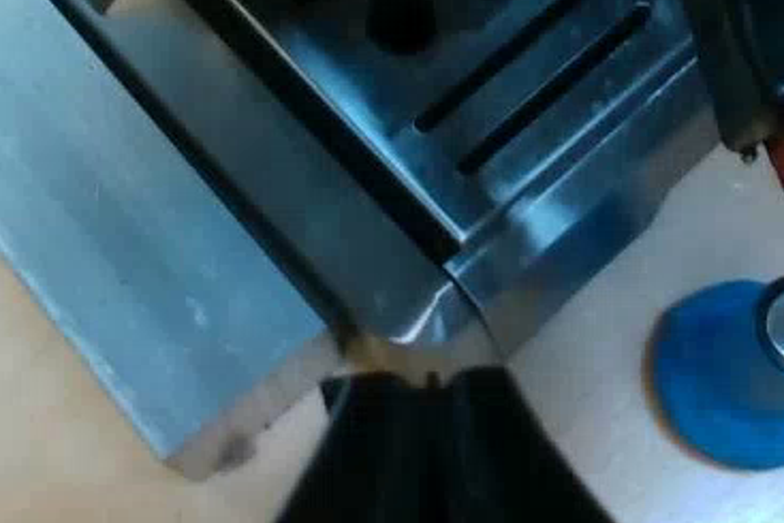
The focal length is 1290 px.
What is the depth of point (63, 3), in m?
0.35
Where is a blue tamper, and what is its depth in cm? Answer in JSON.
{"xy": [750, 355], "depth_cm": 30.3}
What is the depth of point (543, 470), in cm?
10.1
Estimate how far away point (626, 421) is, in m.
0.36
